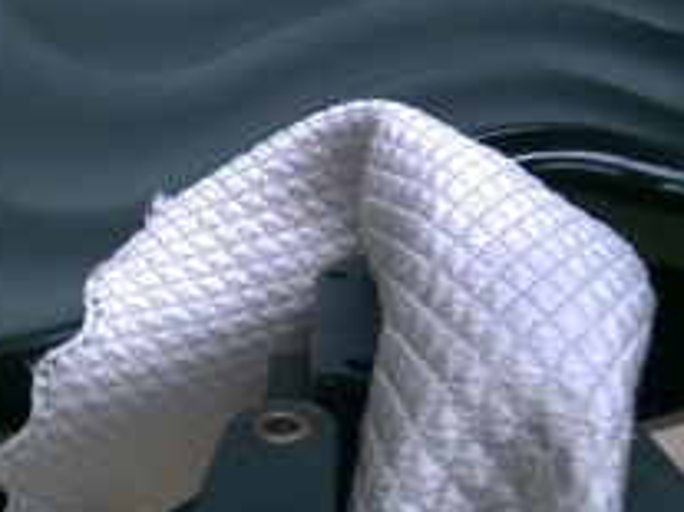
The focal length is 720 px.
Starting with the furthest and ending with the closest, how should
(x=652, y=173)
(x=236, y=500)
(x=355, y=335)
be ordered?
(x=652, y=173)
(x=355, y=335)
(x=236, y=500)

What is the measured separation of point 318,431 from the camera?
0.07 meters

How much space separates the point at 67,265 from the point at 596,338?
0.08 m

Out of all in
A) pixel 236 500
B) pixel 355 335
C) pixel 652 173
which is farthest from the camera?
pixel 652 173

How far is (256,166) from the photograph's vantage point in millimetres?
94

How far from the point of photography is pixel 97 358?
92mm

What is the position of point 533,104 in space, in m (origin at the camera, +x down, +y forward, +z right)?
(-0.030, 0.145, 0.038)

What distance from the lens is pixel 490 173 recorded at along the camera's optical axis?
0.262 ft

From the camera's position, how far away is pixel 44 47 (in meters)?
0.13

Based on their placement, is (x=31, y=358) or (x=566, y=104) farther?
(x=566, y=104)

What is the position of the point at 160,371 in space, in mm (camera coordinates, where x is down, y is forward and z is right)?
(15, 93, -24)

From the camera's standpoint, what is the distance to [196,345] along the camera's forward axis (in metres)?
0.09

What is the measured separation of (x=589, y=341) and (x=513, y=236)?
0.01m

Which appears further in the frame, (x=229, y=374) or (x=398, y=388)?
(x=229, y=374)

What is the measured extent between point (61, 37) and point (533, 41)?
0.10m

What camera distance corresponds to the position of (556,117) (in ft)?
0.47

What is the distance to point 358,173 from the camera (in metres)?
0.09

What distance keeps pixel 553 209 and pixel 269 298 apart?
3.8 cm

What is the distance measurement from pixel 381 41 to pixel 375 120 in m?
0.06

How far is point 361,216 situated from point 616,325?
0.113 feet

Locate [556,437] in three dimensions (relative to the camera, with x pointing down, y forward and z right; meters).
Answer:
(0.016, 0.062, 0.019)

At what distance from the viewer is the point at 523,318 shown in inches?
2.65

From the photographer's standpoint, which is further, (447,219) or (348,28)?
(348,28)
